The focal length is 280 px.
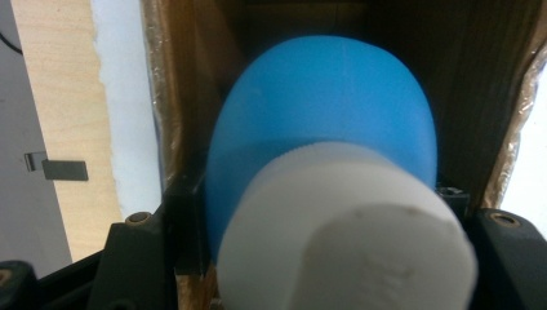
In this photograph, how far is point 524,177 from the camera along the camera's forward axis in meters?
0.243

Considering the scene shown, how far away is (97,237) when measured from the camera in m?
0.306

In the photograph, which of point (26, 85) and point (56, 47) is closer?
point (56, 47)

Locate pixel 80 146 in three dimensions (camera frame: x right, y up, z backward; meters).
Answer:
(-0.191, 0.009, -0.275)

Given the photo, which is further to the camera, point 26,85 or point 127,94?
point 26,85

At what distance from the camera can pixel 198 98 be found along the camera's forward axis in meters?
0.084

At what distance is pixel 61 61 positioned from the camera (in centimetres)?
25.1

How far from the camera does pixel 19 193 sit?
1.032 metres

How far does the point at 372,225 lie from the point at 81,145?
1.001 ft

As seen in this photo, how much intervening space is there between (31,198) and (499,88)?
137.5cm

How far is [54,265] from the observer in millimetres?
1118

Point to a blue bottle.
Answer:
(325, 105)

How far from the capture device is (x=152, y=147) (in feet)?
0.846

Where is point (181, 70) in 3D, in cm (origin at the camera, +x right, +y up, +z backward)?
(-2.6, 2.4, -8.0)

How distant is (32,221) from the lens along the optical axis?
1065 millimetres

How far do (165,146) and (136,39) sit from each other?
0.634 feet

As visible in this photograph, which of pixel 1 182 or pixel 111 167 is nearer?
pixel 111 167

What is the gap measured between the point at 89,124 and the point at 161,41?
0.248 meters
